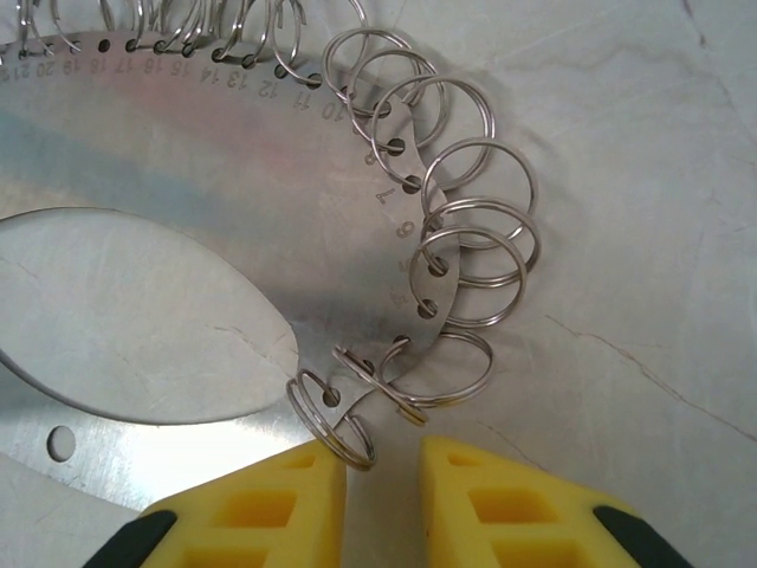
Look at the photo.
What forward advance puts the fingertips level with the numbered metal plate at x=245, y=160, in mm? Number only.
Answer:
52
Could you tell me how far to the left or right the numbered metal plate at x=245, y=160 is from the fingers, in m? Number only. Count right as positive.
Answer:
-0.034
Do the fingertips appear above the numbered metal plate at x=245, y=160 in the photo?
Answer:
no
